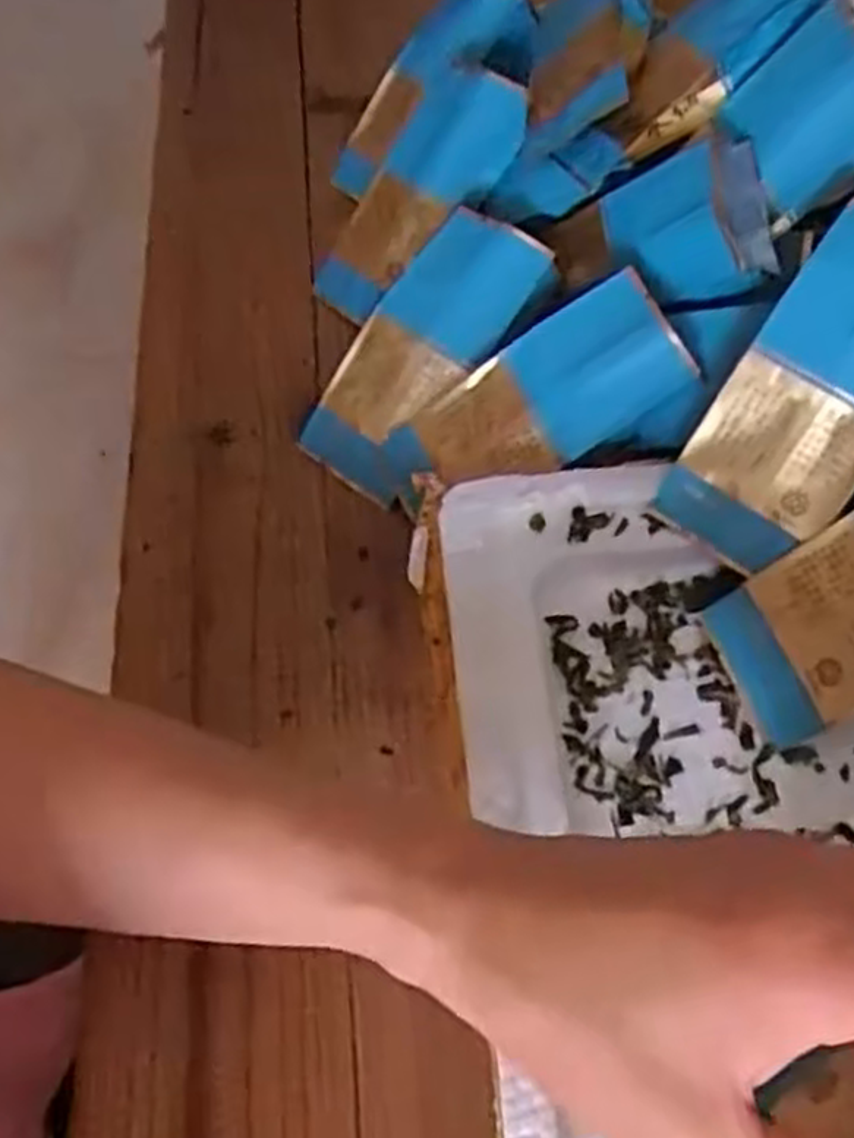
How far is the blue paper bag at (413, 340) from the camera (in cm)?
43.8
